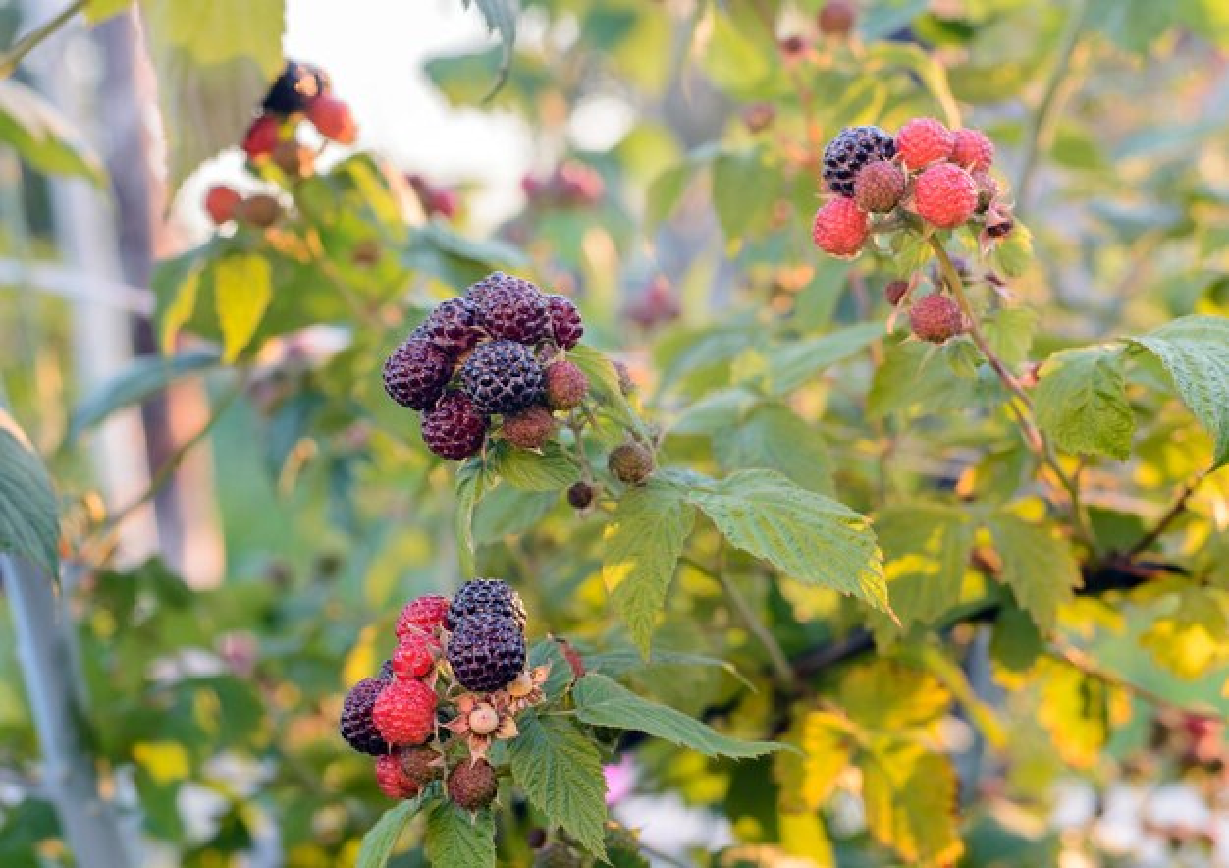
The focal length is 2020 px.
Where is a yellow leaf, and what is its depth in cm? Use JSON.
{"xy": [240, 299], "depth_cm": 48.3}
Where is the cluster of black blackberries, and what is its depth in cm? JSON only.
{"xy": [489, 366], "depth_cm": 33.3}
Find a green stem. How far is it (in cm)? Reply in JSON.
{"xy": [1019, 397], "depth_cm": 38.6}
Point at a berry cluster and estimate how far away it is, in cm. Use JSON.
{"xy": [446, 694], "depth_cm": 34.4}
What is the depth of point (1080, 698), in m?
0.498
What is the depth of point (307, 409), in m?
0.591
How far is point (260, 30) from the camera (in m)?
0.376
